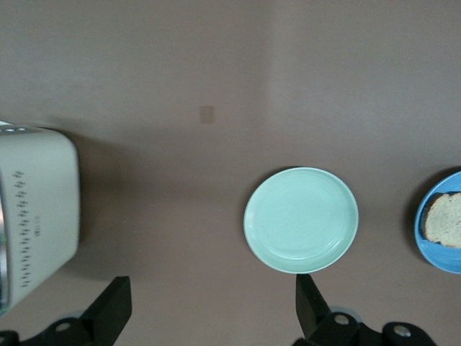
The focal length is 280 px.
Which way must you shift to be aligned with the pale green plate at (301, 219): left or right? right
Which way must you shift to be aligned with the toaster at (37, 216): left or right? left
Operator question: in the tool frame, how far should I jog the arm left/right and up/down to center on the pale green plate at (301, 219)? 134 mm right and 46 mm down
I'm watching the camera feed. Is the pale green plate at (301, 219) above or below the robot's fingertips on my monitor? above
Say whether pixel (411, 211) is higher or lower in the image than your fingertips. higher
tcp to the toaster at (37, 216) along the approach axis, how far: 225 mm
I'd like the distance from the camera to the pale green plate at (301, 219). 504 mm
